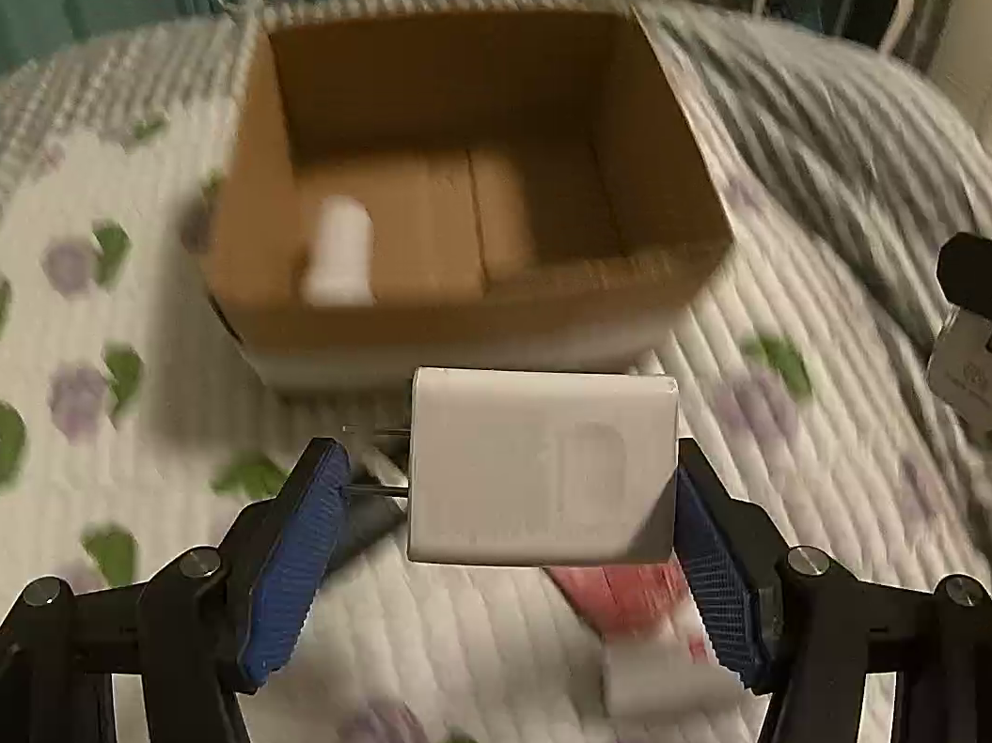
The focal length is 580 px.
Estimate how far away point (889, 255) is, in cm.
30.8
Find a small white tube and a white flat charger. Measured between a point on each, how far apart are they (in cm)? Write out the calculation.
Small white tube: pixel (339, 255), depth ≈ 30.2 cm
White flat charger: pixel (542, 469), depth ≈ 10.6 cm
Gap in the image plane ≈ 11.0 cm
Depth gap = 30.2 - 10.6 = 19.6 cm
Total distance = √(gap in the image plane² + depth gap²) = √(11.0² + 19.6²) = 22.5 cm
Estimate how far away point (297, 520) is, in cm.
8.7
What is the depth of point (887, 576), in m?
0.221
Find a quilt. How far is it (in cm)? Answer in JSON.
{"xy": [54, 371], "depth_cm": 25.8}
